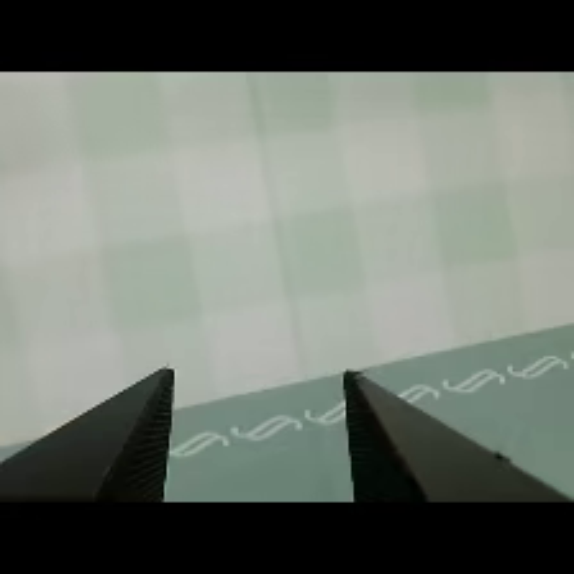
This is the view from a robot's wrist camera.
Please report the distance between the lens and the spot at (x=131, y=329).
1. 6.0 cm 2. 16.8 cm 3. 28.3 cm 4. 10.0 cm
3. 28.3 cm
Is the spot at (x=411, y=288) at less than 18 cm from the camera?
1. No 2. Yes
1. No
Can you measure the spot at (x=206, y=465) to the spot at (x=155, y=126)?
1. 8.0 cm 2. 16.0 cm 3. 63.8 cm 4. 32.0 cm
2. 16.0 cm
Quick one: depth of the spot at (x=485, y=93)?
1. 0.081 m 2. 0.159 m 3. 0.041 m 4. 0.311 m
4. 0.311 m
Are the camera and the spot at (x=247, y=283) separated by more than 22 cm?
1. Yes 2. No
1. Yes
